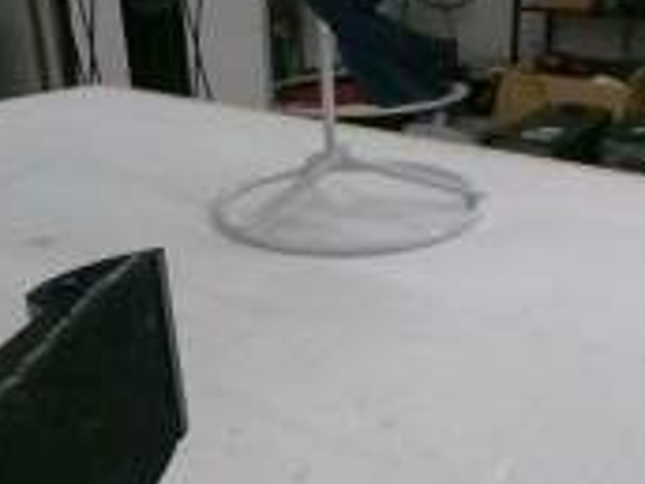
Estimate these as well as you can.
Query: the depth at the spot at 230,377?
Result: 10.9 in
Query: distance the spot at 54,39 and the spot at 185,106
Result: 69.4 in
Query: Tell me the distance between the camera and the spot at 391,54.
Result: 13.3 in
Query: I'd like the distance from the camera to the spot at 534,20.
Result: 132.0 in
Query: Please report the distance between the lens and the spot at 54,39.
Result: 89.6 in
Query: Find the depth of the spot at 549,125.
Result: 70.5 in
